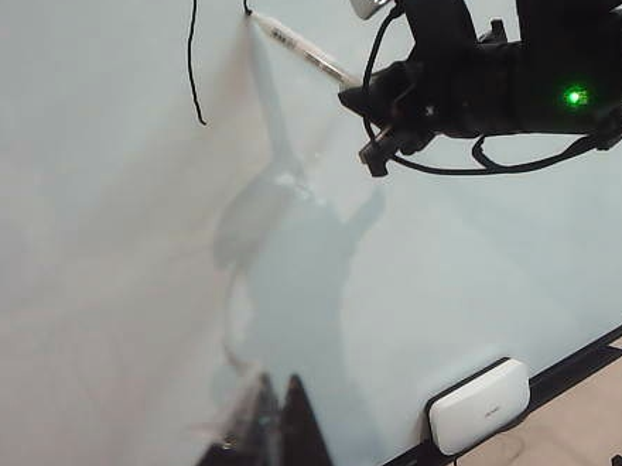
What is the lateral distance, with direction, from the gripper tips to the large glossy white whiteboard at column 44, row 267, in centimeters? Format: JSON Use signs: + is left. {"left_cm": 21.5}
